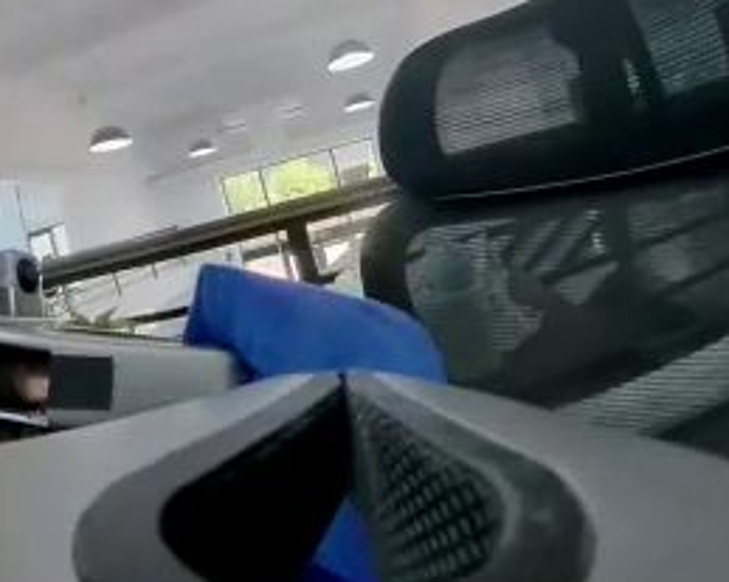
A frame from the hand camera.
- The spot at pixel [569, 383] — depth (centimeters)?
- I'd say 32.9 centimeters.
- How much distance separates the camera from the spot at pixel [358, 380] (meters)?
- The spot at pixel [358, 380] sits about 0.114 meters away.
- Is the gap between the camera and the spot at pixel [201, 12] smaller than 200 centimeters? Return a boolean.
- false
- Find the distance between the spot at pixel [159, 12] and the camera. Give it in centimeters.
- Around 367.4 centimeters.
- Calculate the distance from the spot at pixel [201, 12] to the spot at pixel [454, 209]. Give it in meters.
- Roughly 5.019 meters in a straight line.
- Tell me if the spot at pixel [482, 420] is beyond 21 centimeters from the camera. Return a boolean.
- false
